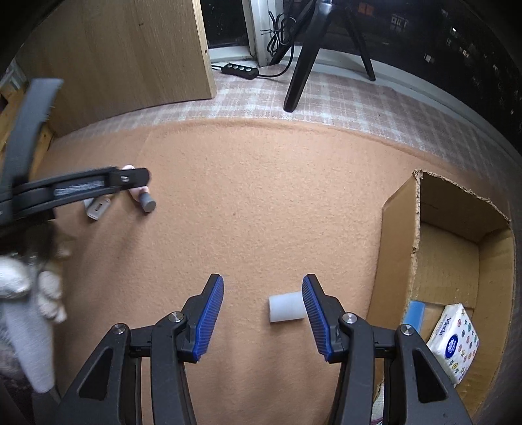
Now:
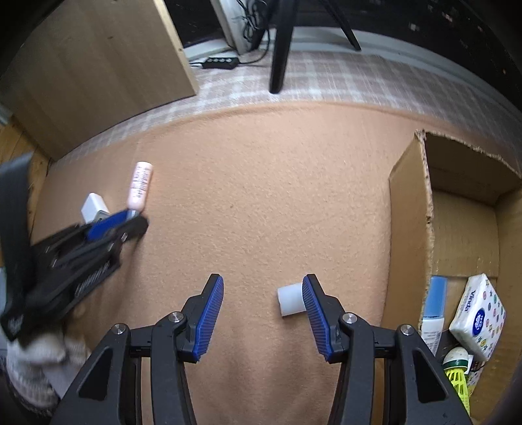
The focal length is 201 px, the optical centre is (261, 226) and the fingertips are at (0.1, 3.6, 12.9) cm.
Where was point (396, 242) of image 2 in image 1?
[382, 266]
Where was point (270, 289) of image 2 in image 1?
[261, 296]
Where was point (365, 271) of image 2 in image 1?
[350, 289]
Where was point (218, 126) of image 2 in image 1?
[230, 134]
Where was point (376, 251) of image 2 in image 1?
[362, 273]
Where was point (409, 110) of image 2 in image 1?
[411, 145]
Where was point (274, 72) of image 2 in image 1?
[291, 90]
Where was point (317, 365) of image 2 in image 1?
[297, 372]
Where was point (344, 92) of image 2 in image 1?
[353, 120]
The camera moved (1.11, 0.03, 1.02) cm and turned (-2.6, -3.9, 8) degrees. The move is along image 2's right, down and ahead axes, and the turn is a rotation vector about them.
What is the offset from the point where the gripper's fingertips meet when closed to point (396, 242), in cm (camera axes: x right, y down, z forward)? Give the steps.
Match in image 1: (382, 266)
Lens distortion: too large to triangulate
Depth by eye ≈ 12.3 cm
Right of the camera ≈ 9.9 cm
Down from the camera ≈ 1.2 cm
Offset = (right, down, depth) - fingertips = (9.9, 1.2, 12.3) - (0.1, 3.6, 12.9) = (9.8, -2.4, -0.6) cm
Is that point where the fingertips would close? no
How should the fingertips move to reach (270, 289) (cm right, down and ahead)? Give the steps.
Match in image 1: (261, 296)
Lens distortion: small
With the camera's turn undone = (261, 296) rotated by (2.6, 3.9, -8) degrees = (284, 285)
Parallax in x = 284 - 270 = 14 px
Pixels from centre = 284 - 261 = 23 px
Depth = (focal length · move right - pixels from centre · move ahead) / parallax = (201 · 1.11 - 23 · 1.02) / 14 = (223.11 - 23.46) / 14 = 199.65 / 14 = 14.3 cm
Right of the camera = (x - centre x) · depth / focal length = (270 - 261) · 14.3 / 201 = 0.6 cm
Down from the camera = (y - centre y) · depth / focal length = (289 - 226) · 14.3 / 201 = 4.5 cm
Offset = (right, down, depth) - fingertips = (0.6, 4.5, 14.3) - (0.1, 3.6, 12.9) = (0.5, 0.9, 1.4) cm
Is that point where the fingertips would close? maybe
